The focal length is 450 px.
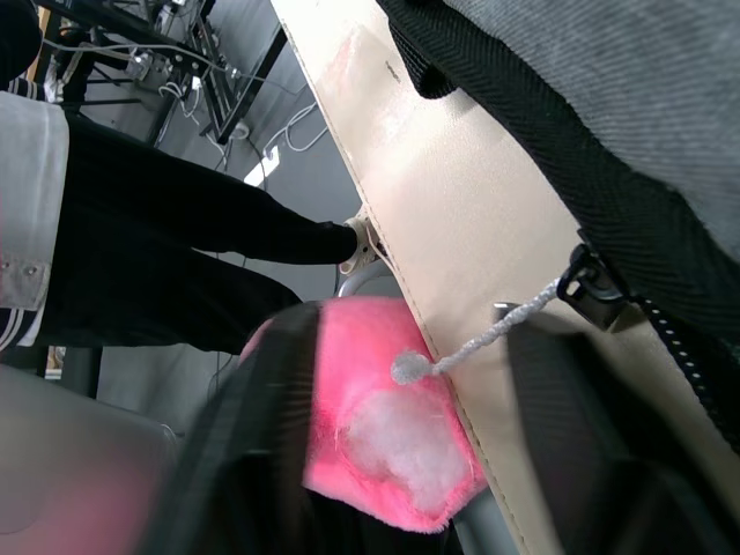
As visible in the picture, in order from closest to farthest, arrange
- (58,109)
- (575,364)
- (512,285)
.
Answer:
(575,364), (512,285), (58,109)

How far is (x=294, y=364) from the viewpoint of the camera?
0.247 feet

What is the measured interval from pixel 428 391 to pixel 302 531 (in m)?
0.052

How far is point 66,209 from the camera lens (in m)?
0.605

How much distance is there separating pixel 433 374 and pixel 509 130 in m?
0.058

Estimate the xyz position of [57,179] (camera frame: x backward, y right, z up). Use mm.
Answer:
(-588, -407, 129)

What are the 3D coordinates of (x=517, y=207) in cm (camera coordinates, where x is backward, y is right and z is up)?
(-10.4, 3.4, 1.6)

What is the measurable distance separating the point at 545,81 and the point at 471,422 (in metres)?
0.076

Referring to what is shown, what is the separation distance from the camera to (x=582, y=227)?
7.5cm

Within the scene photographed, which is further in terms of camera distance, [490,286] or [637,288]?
[490,286]

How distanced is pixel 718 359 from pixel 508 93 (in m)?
0.054

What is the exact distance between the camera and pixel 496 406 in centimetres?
10.4

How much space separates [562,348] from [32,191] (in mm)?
681

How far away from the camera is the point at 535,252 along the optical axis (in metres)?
0.098

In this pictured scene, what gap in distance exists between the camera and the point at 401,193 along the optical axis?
139 millimetres

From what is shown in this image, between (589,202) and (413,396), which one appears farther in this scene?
(413,396)

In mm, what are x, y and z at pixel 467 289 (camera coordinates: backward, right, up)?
(-114, 25, -3)

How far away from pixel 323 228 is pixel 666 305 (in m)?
0.976

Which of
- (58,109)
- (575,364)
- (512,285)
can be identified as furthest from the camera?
(58,109)

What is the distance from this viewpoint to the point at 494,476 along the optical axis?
0.103 m

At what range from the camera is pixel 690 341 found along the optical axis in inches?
2.66

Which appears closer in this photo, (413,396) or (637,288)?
(637,288)

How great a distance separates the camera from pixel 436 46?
0.099 meters
